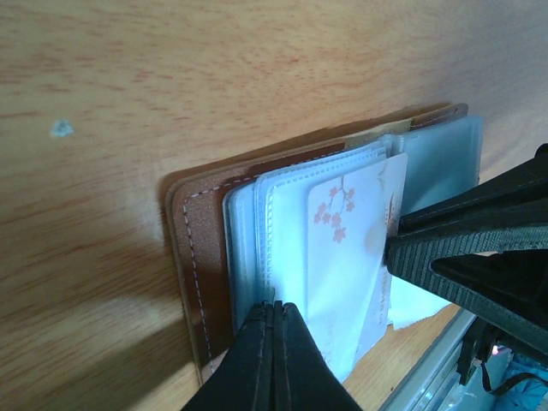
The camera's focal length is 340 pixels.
which is nearer, the spot at (x=128, y=190) or the spot at (x=288, y=219)
Answer in a sentence.
Between the spot at (x=288, y=219) and the spot at (x=128, y=190), the nearer to the camera turns out to be the spot at (x=128, y=190).

I need to know which is nearer the camera, the spot at (x=211, y=94) or the spot at (x=332, y=103). Answer in a sentence.
Comparing the spot at (x=211, y=94) and the spot at (x=332, y=103), the smaller distance from the camera belongs to the spot at (x=211, y=94).

What's the straight distance from the spot at (x=288, y=219) over to the spot at (x=211, y=94) in cm? A rough figure will do. Answer in a sentence.
The vector from the spot at (x=288, y=219) to the spot at (x=211, y=94) has a length of 4 centimetres.

Depth to the spot at (x=49, y=151), please. (Unit: cm) A rough figure will do. Answer in a sentence.
Measured from the camera, the spot at (x=49, y=151) is 6 centimetres away.

